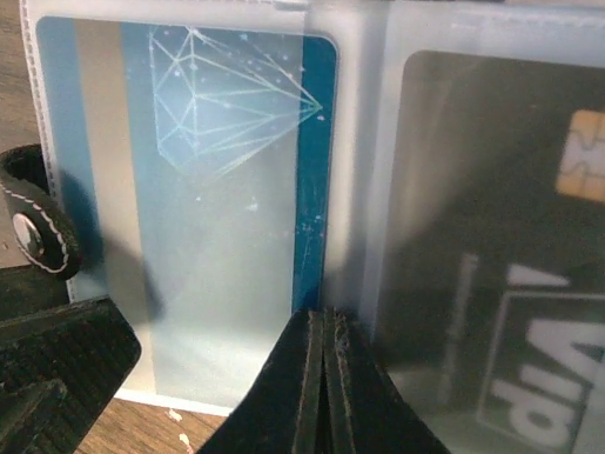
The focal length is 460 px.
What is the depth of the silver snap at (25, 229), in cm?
9.8
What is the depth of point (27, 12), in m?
0.085
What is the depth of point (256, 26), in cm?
7.5
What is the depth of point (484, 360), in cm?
7.9
